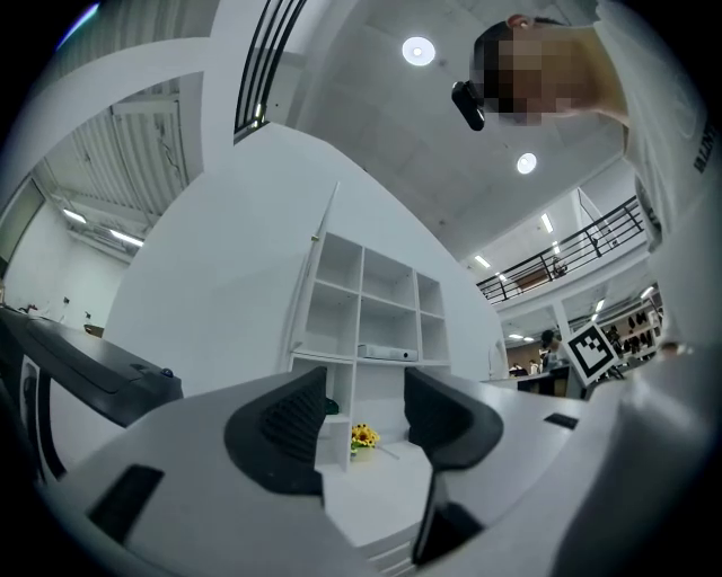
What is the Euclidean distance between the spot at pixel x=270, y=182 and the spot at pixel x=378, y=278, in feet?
4 ft
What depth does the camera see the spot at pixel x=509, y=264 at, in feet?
18 ft
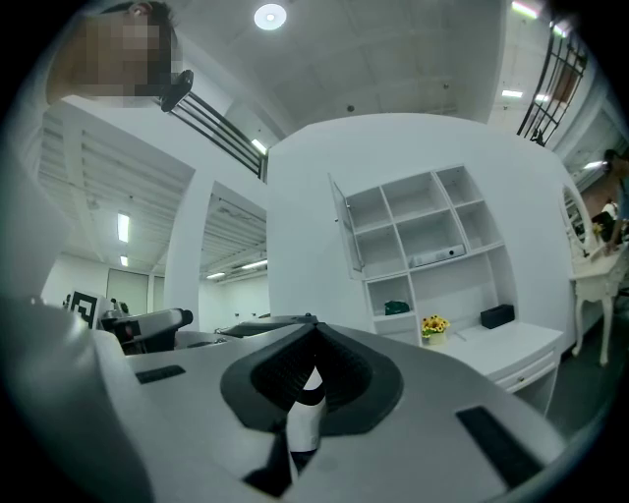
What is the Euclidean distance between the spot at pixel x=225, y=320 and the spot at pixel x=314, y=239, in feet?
21 ft
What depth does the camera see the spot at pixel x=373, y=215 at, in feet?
4 ft
